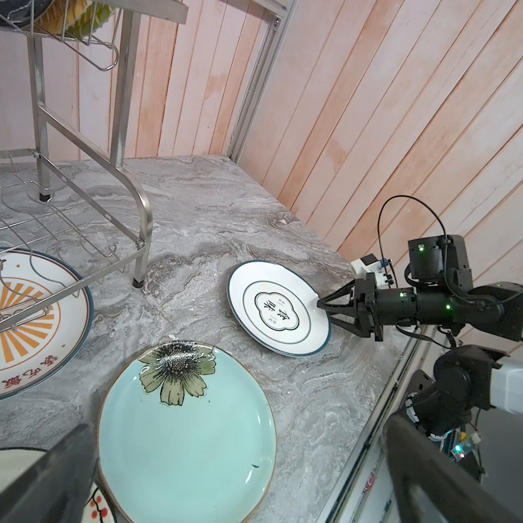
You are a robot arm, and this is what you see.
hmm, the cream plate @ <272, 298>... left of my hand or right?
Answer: right
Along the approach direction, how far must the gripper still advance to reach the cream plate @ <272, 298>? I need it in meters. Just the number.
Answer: 0.389
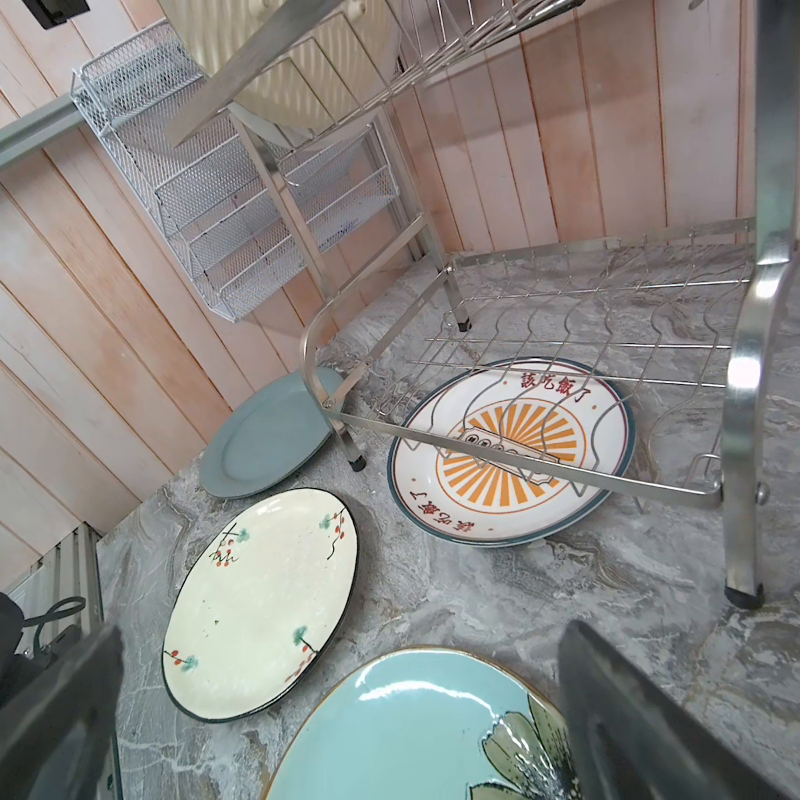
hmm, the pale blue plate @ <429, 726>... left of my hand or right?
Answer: right
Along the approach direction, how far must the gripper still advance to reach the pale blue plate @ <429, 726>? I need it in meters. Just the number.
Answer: 0.095
